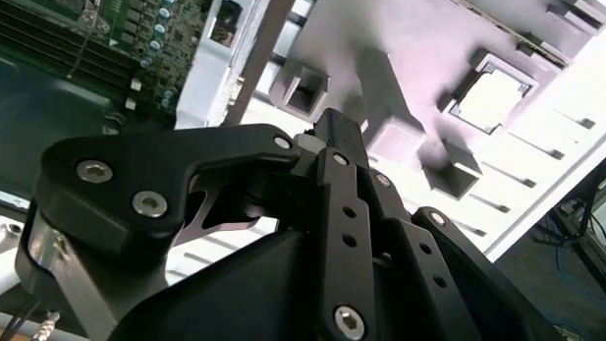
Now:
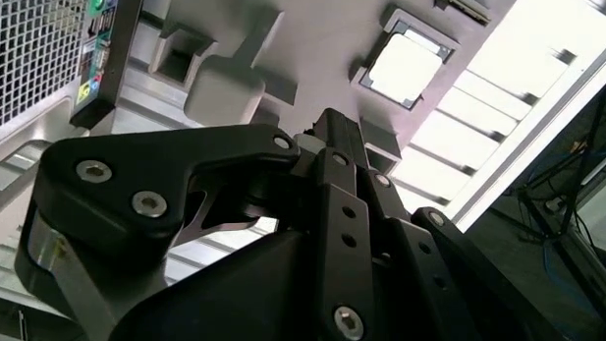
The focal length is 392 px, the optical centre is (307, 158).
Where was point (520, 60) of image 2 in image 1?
[582, 92]
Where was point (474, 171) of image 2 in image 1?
[535, 184]
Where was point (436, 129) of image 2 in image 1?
[507, 148]
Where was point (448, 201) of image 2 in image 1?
[508, 209]
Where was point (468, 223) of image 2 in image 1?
[524, 230]
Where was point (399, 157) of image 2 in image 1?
[481, 174]
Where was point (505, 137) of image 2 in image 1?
[563, 155]
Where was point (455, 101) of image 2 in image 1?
[525, 126]
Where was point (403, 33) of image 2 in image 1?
[491, 73]
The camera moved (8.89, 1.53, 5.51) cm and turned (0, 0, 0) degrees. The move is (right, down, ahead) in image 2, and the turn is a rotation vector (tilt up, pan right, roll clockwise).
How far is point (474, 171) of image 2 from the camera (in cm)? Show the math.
Match in image 1: (535, 184)
Lens distortion: small
Corrected for the turn = (535, 184) rotated by (0, 0, 0) degrees = (535, 184)
Parallax in x = 535 - 474 = 61 px
Pixels from centre = 535 - 307 = 228 px
Depth = (focal length × move right - pixels from centre × move ahead) / parallax = (392 × 8.89 - 228 × 5.51) / 61 = (3484.88 - 1256.28) / 61 = 2228.6 / 61 = 36.5 cm
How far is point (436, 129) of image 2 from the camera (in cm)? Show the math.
Match in image 1: (507, 148)
Lens distortion: small
Corrected for the turn = (507, 148) rotated by (0, 0, 0) degrees = (507, 148)
Parallax in x = 507 - 436 = 71 px
Pixels from centre = 507 - 307 = 200 px
Depth = (focal length × move right - pixels from centre × move ahead) / parallax = (392 × 8.89 - 200 × 5.51) / 71 = (3484.88 - 1102) / 71 = 2382.88 / 71 = 33.6 cm
